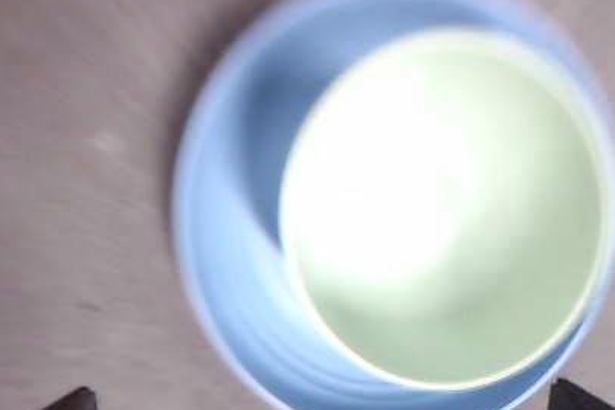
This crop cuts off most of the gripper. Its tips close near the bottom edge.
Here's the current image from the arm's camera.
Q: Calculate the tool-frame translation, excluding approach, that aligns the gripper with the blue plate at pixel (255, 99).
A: It's 3.1 centimetres left and 2.3 centimetres up.
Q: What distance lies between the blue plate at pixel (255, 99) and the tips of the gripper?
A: I estimate 19.6 centimetres.
